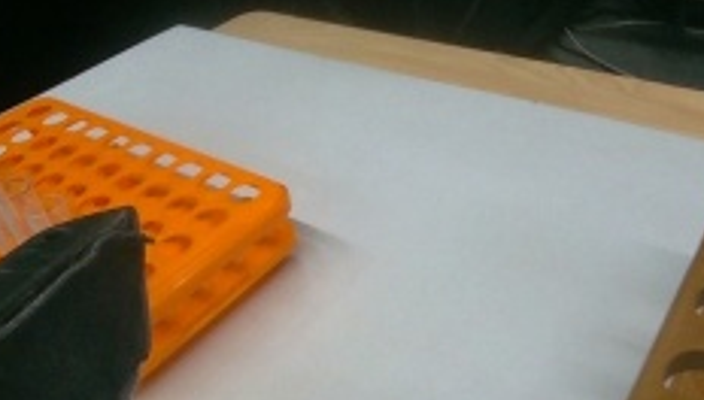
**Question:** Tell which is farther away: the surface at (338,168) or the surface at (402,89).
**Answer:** The surface at (402,89).

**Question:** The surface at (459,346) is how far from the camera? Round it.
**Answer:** 30 centimeters.

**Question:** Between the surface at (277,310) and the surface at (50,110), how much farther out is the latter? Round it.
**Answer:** 12 centimeters.

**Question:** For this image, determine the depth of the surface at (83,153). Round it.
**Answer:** 40 centimeters.

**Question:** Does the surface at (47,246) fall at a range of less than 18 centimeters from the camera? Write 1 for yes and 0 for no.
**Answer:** 1

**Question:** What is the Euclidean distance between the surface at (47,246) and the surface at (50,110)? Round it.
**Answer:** 42 centimeters.

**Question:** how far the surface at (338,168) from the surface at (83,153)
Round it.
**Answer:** 15 centimeters.

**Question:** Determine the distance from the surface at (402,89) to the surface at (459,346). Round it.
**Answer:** 26 centimeters.

